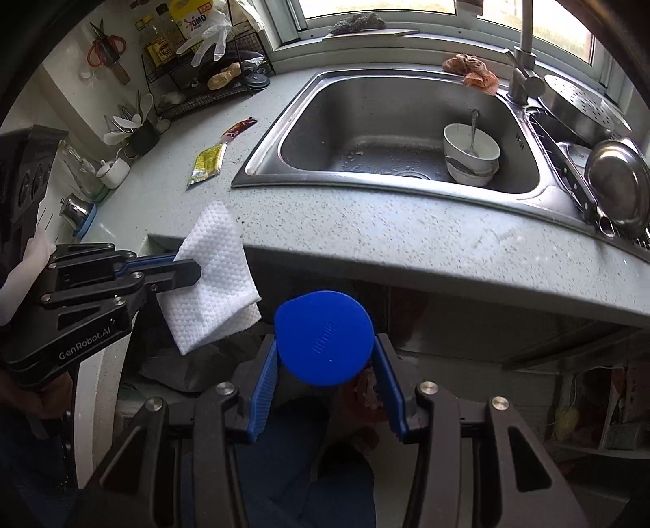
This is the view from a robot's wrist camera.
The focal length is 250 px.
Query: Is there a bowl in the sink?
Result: Yes, a white one
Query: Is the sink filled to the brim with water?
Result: No, it isn't
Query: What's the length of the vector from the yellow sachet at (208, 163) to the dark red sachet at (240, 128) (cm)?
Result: 9.7 cm.
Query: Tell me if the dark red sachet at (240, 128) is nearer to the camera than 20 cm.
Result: No.
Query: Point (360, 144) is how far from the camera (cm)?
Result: 56.6 cm.
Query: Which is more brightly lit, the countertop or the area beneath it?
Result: The countertop
